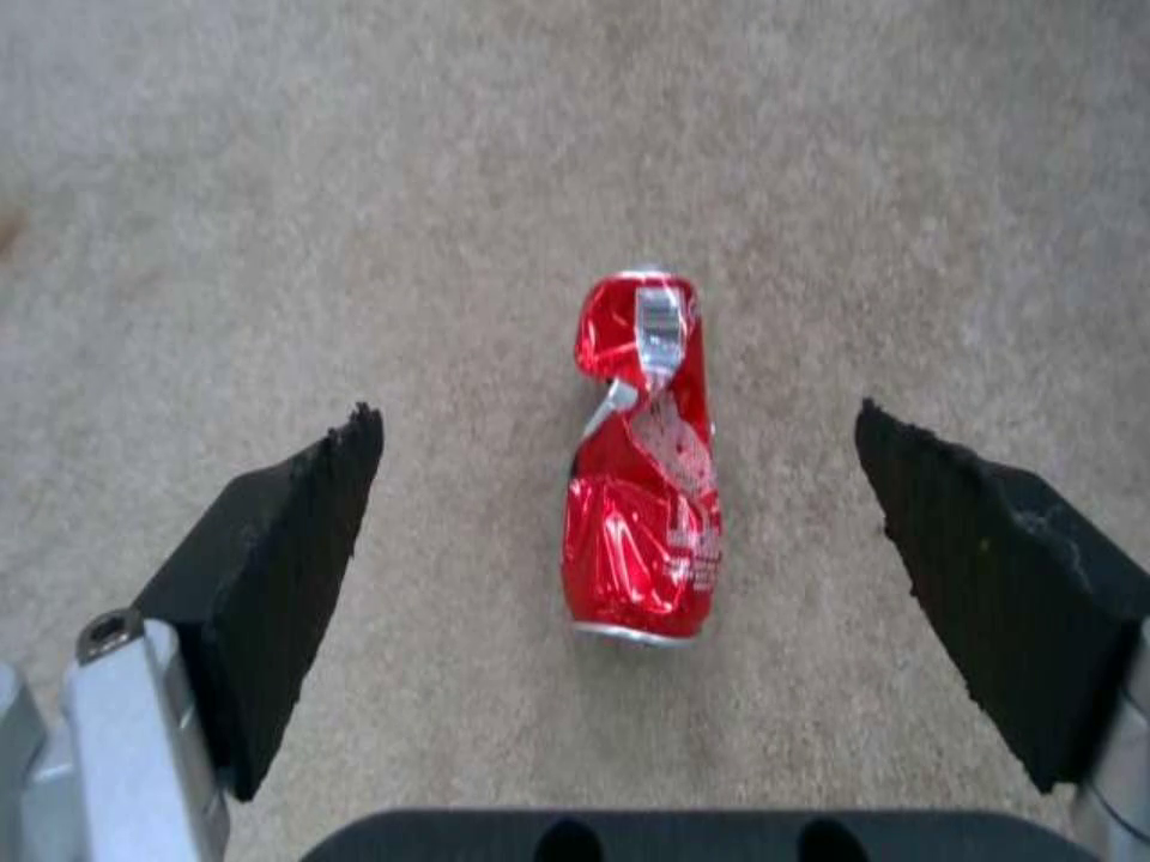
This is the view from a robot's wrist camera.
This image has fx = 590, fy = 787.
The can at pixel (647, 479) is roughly 2.2 in across.
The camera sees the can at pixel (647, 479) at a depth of 8.6 in.
